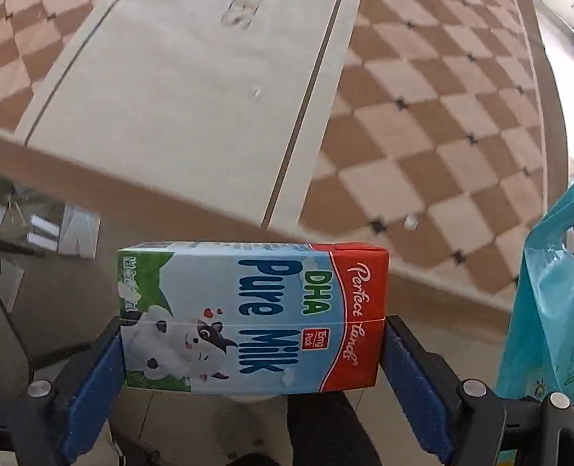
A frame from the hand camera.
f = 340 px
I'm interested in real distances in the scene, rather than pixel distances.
* **line length the spot at (302, 56) to the spot at (272, 419):** 94.3 centimetres
* **closer one (the floor @ (165, 420), the spot at (143, 354)):** The spot at (143, 354)
* **depth of the table @ (416, 116):** 28.4 centimetres
